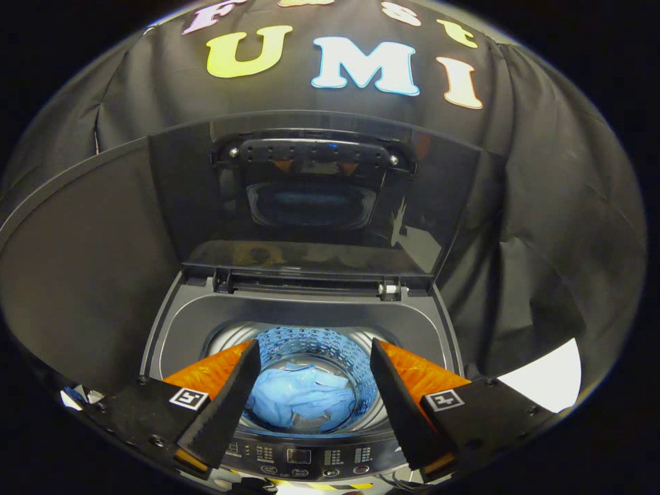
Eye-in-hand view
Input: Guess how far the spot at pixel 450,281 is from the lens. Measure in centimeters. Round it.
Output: 93 cm
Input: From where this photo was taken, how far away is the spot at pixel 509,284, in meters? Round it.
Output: 0.64 m
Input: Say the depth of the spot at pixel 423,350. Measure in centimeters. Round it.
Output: 20 cm
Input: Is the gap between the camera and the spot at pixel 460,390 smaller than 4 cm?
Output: No
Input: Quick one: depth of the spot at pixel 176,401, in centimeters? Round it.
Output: 5 cm
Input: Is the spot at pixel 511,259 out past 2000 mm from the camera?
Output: No
